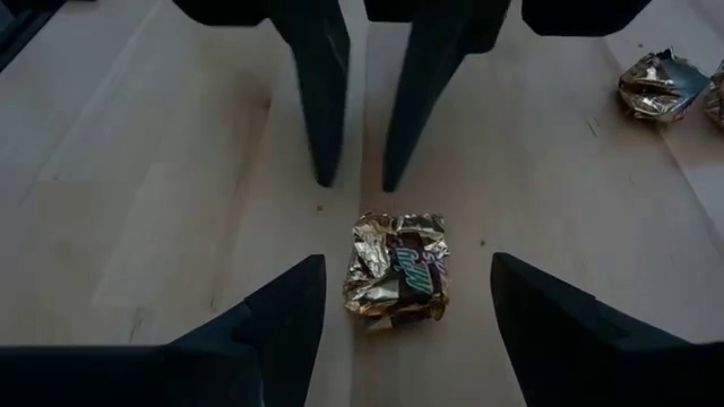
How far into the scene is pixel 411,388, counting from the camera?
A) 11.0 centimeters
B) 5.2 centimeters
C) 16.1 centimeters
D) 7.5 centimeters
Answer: A) 11.0 centimeters
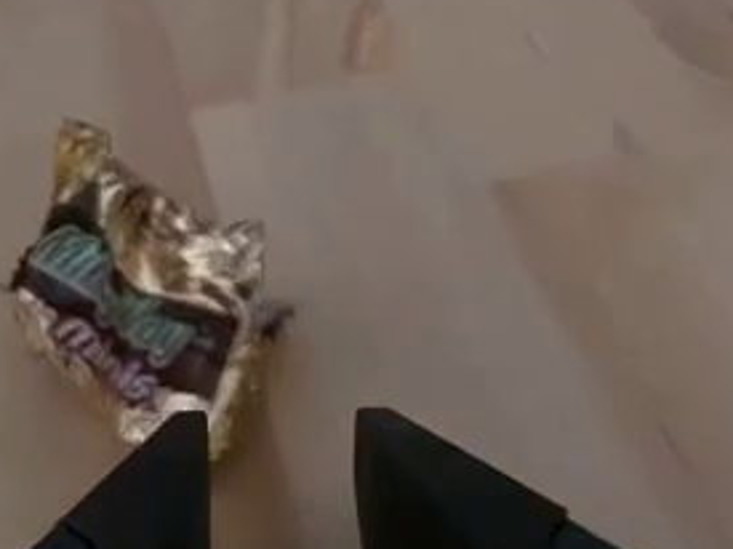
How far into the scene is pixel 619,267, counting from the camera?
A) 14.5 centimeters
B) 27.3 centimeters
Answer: A) 14.5 centimeters
